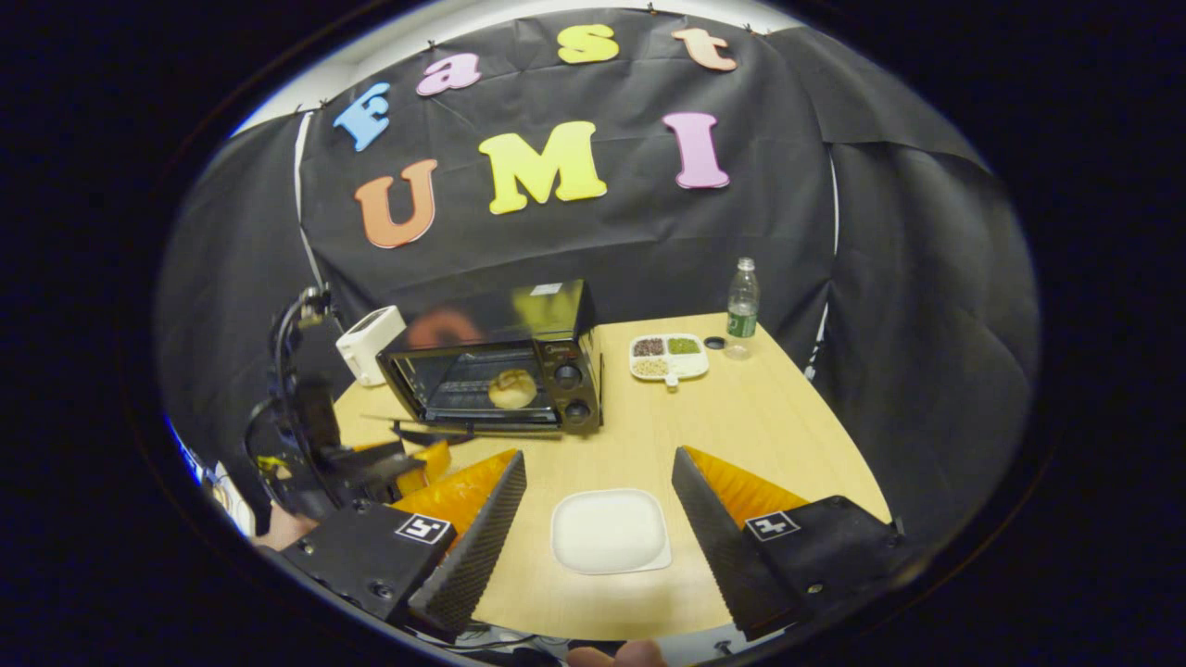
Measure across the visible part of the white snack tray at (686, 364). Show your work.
True span ≈ 15.6 cm
Edge pixels: (628, 362), (707, 357)
Apparent span = √((707 - 628)² + (362 - 357)²) = 79 px
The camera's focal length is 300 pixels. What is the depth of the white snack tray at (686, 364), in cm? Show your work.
Depth = focal length × true span / apparent span = 300 × 15.6 / 79 = 59.2 cm
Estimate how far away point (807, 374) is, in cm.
101.4
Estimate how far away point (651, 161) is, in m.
0.729
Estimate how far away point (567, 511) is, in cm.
32.5
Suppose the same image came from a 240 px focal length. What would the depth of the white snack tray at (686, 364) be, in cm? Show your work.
Depth = focal length × true span / apparent span = 240 × 15.6 / 79 = 47.4 cm
